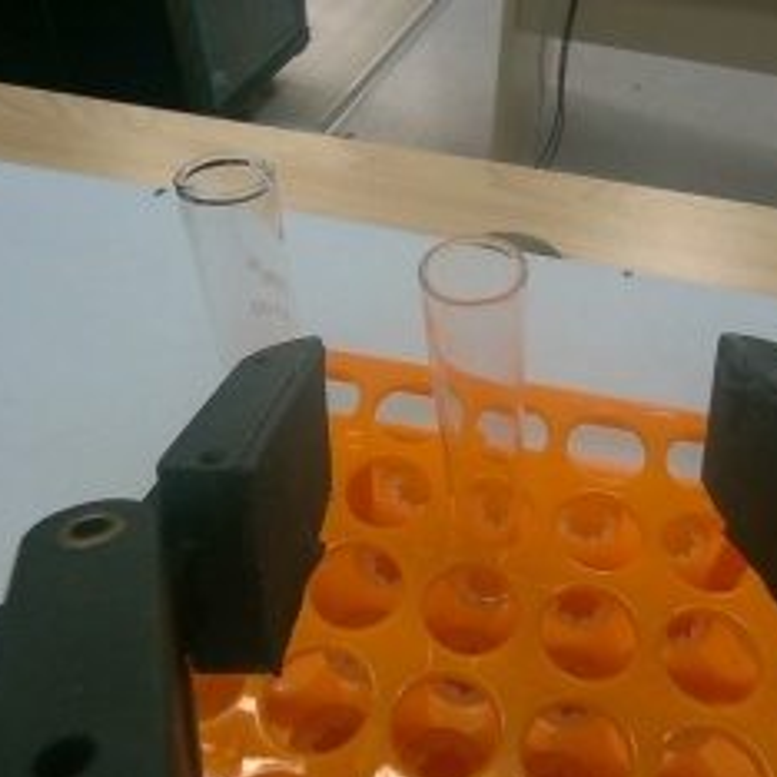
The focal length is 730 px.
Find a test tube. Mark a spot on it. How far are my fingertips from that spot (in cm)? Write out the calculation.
Where the fingertips would meet: at (524, 440), depth ≈ 11.2 cm
Test tube: at (469, 267), depth ≈ 10.1 cm
Ahead = object depth − fingertip depth = 10.1 − 11.2 = -1.1 cm
Right of the fingertips ≈ -0.9 cm
Down from the fingertips ≈ -2.5 cm
Straight-line distance = √(ahead² + right² + down²) = √((-1.1)² + (-0.9)² + (-2.5)²) = 2.9 cm
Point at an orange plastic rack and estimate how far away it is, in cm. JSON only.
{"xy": [572, 662], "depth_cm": 13.4}
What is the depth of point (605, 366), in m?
0.25
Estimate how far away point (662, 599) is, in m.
0.14
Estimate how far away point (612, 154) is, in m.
1.73
